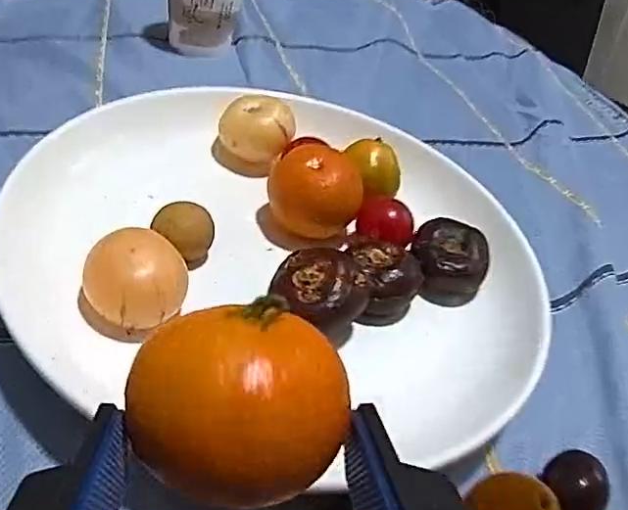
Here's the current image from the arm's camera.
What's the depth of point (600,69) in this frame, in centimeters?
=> 167.6cm.
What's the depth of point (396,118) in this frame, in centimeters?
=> 45.2cm.
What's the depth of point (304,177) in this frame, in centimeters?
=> 28.6cm.
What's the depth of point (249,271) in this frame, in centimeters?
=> 28.2cm.
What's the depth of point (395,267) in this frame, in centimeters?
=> 26.9cm.
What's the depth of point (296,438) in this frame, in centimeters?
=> 10.2cm.
